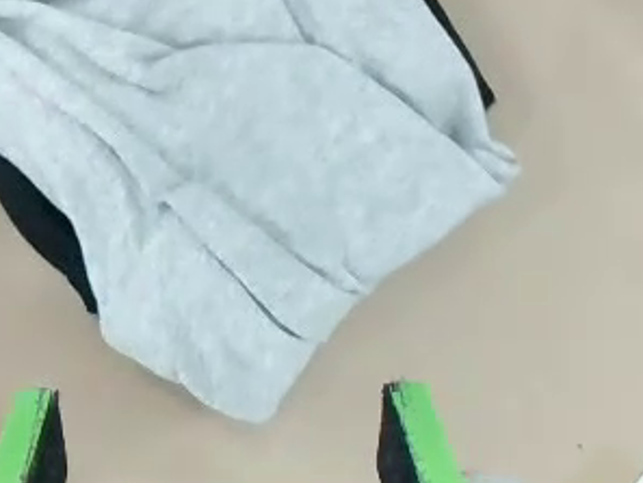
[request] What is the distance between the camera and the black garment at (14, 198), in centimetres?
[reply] Somewhere near 30.2 centimetres.
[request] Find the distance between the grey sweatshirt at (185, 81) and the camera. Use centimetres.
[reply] The depth is 29.6 centimetres.
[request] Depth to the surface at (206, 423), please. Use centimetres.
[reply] It's roughly 35.9 centimetres from the lens.
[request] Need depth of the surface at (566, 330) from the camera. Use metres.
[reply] It's about 0.405 metres away.
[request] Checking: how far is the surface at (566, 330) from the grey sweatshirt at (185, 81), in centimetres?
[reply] 24.1 centimetres
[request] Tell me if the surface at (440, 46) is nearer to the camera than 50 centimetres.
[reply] Yes
